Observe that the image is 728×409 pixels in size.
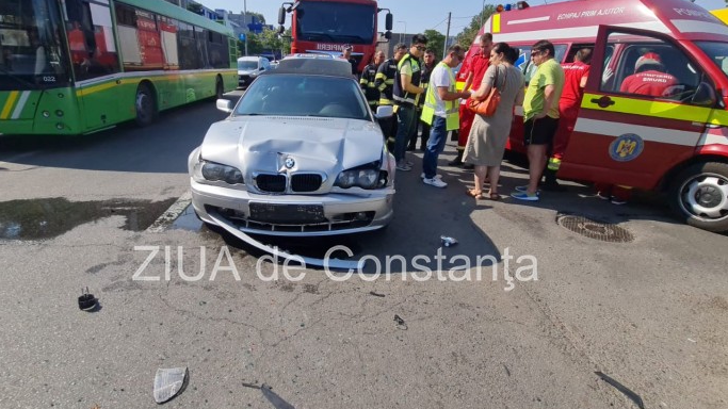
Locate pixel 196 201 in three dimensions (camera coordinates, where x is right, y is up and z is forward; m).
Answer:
(-1.46, 0.02, 3.41)

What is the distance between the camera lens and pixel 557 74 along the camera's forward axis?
4886 mm

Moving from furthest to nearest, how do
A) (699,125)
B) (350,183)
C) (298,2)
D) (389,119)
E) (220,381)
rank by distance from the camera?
(298,2), (389,119), (699,125), (350,183), (220,381)

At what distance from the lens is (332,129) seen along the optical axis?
3.87m

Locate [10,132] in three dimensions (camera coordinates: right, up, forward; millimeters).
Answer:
(-5535, 1121, 5862)

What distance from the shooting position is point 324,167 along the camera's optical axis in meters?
3.28

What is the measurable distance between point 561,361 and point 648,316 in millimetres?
1036

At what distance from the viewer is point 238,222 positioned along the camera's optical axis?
3392 millimetres

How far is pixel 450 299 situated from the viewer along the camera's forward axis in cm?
311

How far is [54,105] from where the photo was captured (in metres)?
5.93

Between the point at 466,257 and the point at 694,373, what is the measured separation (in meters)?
1.65

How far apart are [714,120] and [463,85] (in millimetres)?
3628

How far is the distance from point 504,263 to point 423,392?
1.85 m

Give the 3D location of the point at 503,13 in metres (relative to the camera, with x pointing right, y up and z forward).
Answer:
(2.59, 3.59, 7.62)

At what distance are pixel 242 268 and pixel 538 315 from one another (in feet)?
7.43

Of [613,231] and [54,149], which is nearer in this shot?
[613,231]

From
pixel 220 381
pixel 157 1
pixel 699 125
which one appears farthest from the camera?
pixel 157 1

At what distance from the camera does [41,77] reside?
18.8ft

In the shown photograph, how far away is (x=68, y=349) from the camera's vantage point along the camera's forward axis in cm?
224

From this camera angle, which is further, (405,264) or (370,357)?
(405,264)

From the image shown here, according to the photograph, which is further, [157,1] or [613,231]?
[157,1]

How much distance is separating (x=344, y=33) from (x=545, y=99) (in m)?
7.66

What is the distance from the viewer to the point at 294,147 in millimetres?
3391
